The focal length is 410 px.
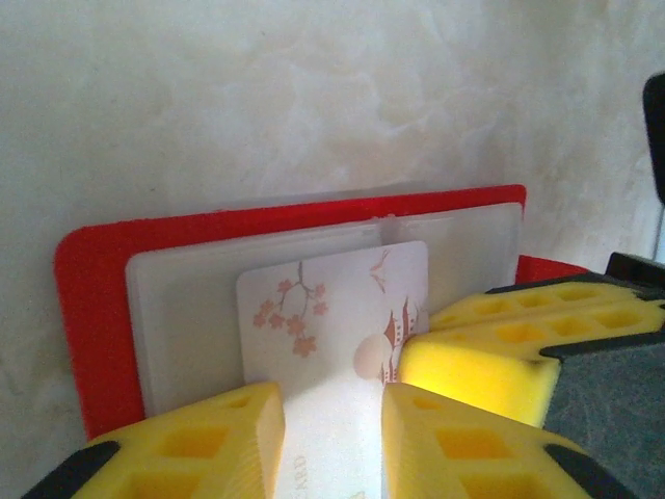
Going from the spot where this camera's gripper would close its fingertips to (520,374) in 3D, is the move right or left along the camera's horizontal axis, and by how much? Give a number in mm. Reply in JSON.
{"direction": "right", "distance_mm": 42}

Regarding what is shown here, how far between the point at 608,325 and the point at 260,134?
0.098m

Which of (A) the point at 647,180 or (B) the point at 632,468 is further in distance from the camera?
(A) the point at 647,180

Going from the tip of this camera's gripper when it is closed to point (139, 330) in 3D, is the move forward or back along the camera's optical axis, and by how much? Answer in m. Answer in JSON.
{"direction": "back", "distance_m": 0.019}

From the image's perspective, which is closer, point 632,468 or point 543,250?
point 632,468

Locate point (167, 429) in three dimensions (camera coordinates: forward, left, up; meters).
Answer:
(0.070, 0.027, -0.030)

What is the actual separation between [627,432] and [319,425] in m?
0.069

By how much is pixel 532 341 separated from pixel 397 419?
4.5 centimetres

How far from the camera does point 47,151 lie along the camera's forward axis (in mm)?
66

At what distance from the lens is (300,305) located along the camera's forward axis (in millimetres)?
93

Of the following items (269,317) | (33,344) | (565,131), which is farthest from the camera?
(565,131)

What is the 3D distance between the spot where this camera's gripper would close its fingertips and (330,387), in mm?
8

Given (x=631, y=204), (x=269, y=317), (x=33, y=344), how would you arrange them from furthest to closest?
(x=631, y=204), (x=269, y=317), (x=33, y=344)

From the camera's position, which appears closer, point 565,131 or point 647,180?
point 565,131

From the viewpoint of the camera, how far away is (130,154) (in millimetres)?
74

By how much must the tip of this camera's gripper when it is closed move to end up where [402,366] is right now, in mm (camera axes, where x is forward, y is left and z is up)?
(22, -21, 2)

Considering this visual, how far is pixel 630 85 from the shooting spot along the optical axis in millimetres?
231

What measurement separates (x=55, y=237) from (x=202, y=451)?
1.77 inches

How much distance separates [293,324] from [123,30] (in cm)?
6.6

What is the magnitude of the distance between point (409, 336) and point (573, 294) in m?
0.052

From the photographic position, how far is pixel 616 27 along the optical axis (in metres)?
0.207

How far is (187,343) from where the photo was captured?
0.080m

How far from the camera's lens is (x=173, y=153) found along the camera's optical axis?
7.9 centimetres

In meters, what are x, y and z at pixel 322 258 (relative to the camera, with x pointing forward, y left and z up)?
(0.095, 0.001, -0.001)

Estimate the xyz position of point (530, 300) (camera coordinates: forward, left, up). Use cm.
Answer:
(12.6, -6.3, -1.5)

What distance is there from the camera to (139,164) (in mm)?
75

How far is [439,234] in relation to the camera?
0.407 ft
